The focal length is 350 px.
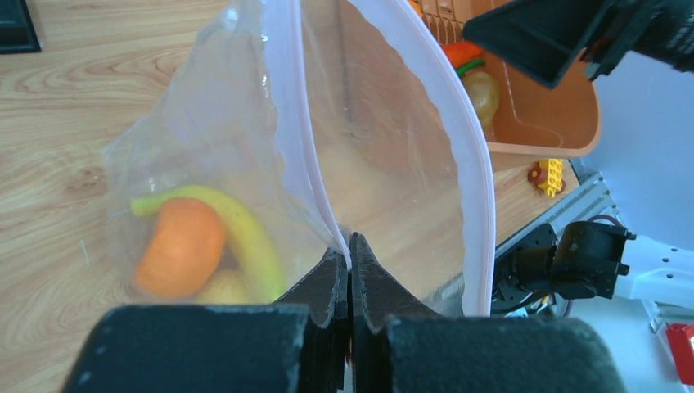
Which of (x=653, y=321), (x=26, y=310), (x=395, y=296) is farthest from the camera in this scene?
(x=653, y=321)

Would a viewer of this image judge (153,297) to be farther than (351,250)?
Yes

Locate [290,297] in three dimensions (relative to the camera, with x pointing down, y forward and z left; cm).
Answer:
(2.3, 8.4, 1.5)

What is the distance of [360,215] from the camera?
0.440 m

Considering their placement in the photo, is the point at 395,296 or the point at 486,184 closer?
the point at 395,296

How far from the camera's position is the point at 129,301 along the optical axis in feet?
1.041

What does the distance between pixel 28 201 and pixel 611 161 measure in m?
0.858

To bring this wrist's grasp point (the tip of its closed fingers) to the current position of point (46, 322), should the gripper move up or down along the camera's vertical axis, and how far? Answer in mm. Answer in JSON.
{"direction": "down", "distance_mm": 85}

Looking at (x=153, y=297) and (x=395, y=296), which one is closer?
(x=395, y=296)

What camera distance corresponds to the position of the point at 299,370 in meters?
0.031

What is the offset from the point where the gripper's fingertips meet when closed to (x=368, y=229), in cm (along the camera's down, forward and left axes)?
(1.9, 29.1, -2.0)

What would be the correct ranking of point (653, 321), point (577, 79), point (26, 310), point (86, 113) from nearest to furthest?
1. point (26, 310)
2. point (86, 113)
3. point (577, 79)
4. point (653, 321)

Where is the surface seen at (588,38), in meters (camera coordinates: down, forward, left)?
(-0.101, 0.219, -0.147)

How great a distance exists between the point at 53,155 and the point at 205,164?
12.8 centimetres

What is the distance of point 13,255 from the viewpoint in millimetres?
289

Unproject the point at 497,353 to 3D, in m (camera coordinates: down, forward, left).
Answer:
(0.014, 0.032, -0.013)

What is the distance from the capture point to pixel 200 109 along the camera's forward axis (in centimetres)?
37.3

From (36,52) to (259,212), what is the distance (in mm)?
251

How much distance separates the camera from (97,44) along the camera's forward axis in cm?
34.8

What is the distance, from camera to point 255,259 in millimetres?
361

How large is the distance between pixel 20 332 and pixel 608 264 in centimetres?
57.3

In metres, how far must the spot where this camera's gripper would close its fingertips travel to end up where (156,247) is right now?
0.235

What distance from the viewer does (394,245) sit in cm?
45.3

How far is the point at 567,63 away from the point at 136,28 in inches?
15.88

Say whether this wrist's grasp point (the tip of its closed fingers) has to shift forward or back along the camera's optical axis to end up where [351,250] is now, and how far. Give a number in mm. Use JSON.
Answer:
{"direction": "back", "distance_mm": 27}

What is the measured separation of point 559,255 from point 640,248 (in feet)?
0.270

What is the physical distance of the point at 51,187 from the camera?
30.9cm
